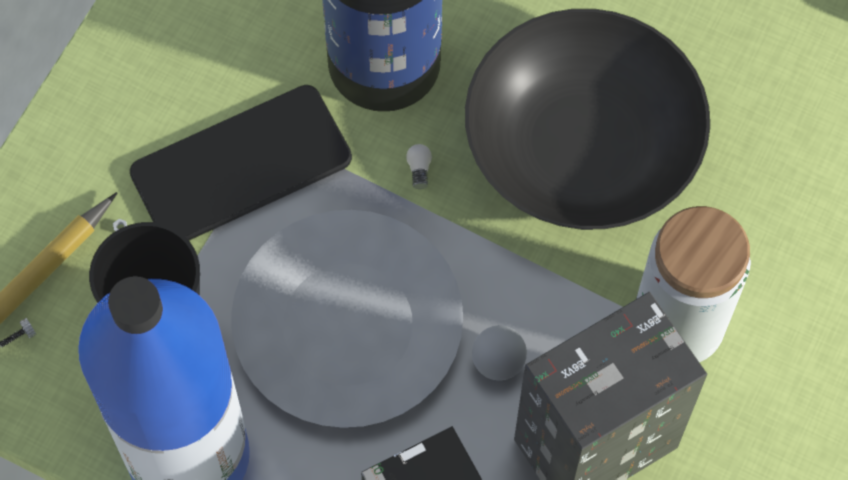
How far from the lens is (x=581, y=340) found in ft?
4.417

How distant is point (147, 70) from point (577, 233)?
357 millimetres

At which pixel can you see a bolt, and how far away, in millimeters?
[21,332], 1516 millimeters

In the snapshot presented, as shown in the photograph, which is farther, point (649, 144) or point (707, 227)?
point (649, 144)

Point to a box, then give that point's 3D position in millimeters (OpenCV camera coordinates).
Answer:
[609, 397], at (119, 101, 1332)

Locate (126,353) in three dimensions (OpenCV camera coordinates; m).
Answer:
(-0.176, 0.067, 1.229)

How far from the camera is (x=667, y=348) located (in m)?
1.345

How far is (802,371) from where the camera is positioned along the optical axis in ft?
4.974

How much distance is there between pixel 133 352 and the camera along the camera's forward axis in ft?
4.024

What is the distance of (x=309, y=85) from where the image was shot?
159.5cm

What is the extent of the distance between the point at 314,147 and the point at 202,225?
10.5cm

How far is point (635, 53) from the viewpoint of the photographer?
5.204 feet

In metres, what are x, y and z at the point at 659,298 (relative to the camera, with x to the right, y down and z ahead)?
(0.161, 0.040, 1.418)

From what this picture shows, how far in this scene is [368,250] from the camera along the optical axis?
1.541 meters

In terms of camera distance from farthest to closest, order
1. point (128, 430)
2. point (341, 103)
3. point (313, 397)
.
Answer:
point (341, 103) → point (313, 397) → point (128, 430)

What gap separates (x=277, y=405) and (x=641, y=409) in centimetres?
28.9

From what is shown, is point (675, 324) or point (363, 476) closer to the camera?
point (363, 476)

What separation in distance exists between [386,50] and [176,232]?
206 mm

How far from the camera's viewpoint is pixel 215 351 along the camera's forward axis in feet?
4.163
